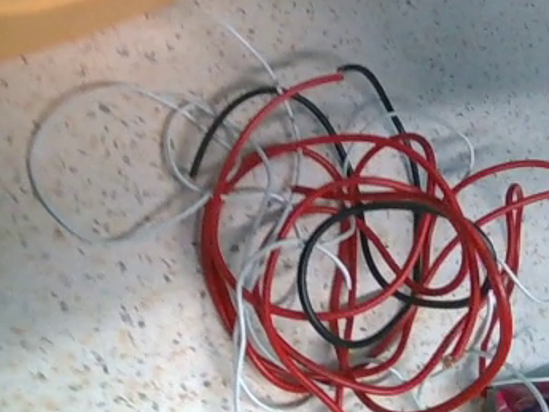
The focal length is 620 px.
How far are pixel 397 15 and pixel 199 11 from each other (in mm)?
119

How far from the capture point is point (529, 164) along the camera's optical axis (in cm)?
33.0

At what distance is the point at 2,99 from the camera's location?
216 mm

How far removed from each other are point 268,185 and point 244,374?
7.5 centimetres

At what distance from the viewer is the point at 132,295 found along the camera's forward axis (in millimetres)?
223

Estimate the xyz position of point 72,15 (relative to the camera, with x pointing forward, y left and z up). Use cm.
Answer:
(19.0, 6.4, 6.0)

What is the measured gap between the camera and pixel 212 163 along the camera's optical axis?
0.826 ft

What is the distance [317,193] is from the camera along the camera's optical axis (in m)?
0.244

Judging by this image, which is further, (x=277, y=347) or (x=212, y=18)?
(x=212, y=18)

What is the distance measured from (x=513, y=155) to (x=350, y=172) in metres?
0.117

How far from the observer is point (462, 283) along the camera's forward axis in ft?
0.990

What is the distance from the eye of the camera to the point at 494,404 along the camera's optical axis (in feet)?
0.935

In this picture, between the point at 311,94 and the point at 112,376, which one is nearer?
the point at 112,376

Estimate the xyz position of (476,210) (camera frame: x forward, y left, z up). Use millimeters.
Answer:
(321, -104, -2)

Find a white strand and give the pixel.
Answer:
[31,156]

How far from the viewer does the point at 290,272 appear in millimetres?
257

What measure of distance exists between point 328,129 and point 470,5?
0.150 metres

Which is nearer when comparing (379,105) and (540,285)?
(379,105)
